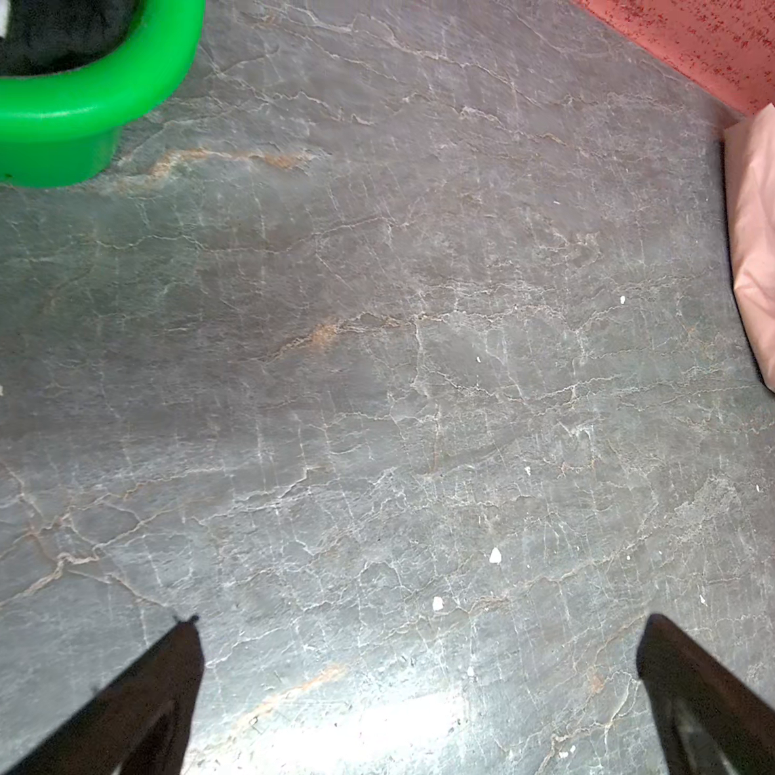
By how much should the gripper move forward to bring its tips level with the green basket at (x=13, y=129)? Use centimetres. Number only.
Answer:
8.3
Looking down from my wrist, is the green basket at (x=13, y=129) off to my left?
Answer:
Yes
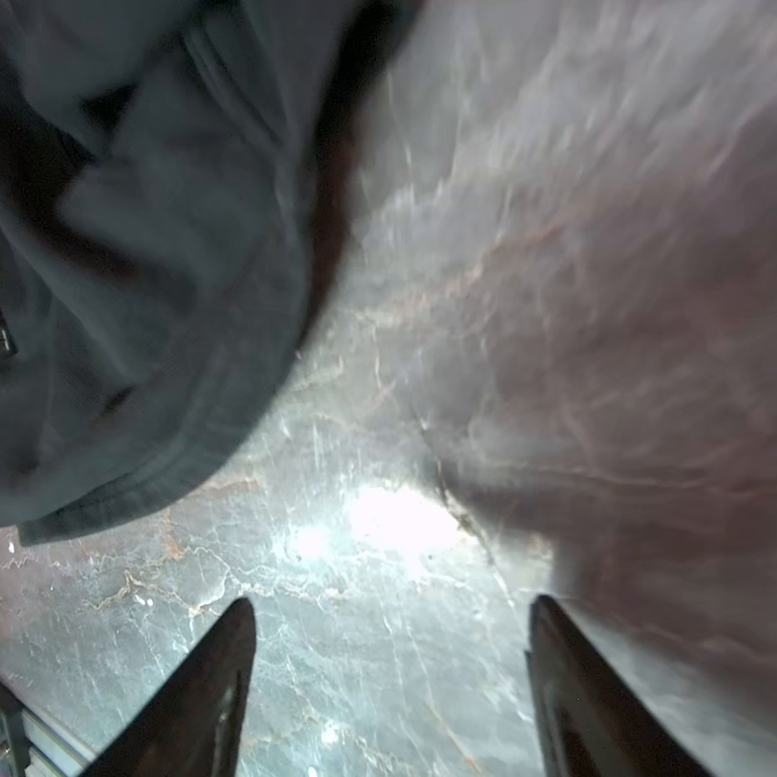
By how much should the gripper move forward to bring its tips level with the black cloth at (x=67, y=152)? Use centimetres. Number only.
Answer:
10.3
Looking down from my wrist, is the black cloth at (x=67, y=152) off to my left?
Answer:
Yes
